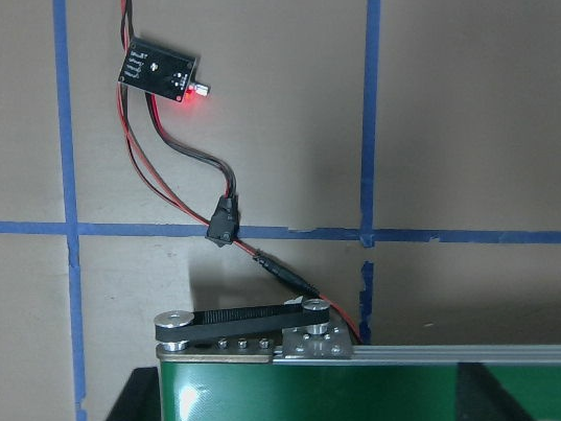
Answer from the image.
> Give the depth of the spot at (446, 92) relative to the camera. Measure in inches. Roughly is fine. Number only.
15
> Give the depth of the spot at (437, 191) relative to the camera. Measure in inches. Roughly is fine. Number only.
15
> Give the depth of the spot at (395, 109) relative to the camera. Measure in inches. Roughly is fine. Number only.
15
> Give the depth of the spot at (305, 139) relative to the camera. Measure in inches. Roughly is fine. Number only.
15
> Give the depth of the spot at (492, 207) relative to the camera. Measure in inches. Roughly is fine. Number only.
15
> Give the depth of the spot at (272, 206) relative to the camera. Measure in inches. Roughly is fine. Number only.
15
